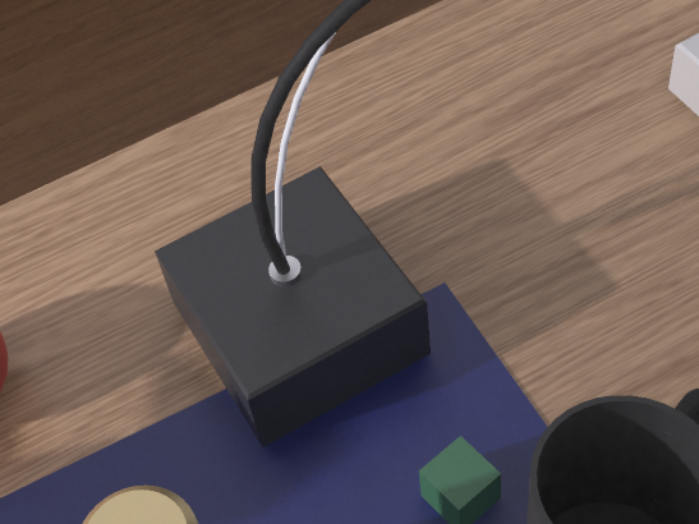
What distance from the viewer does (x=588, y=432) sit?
1.898 ft

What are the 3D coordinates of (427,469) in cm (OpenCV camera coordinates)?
(4.0, 10.6, 63.4)

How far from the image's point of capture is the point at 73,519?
0.668 meters

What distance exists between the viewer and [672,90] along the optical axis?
80.2cm

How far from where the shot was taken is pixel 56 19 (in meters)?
1.819

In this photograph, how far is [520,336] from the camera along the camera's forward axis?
71.1 cm

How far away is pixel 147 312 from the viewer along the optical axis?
0.744 metres

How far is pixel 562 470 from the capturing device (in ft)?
1.965

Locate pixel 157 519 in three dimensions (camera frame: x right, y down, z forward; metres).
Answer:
(-0.080, 0.108, 0.517)

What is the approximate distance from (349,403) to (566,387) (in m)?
0.120

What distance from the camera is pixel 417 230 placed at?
762 mm

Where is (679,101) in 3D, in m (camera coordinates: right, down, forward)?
(0.211, -0.103, 0.803)

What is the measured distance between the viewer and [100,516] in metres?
0.520
